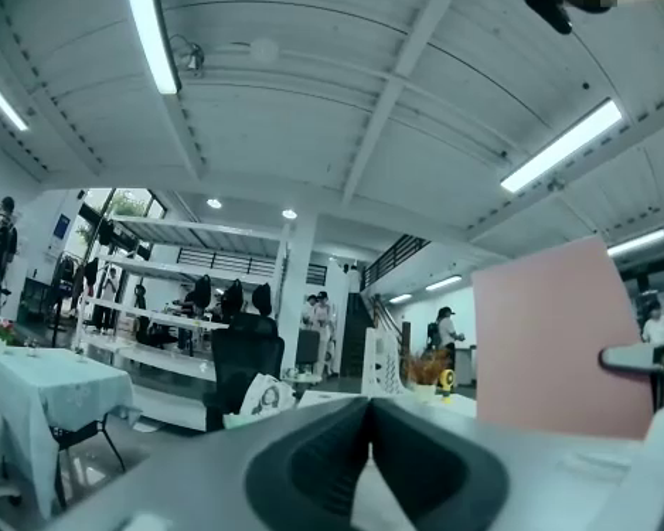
Query: Give me the range from the camera to the spot at pixel (x=230, y=347). Write numbers in words.
Result: One hundred twenty-eight centimetres.
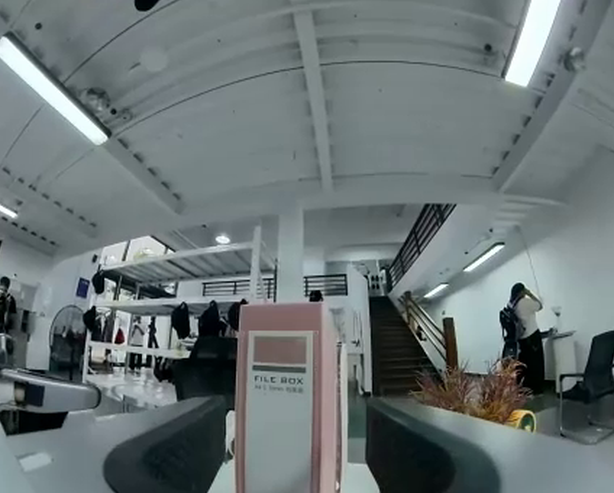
Query: Give me the range from the camera to the spot at pixel (x=229, y=395). Write numbers in words.
Result: Ninety-five centimetres.
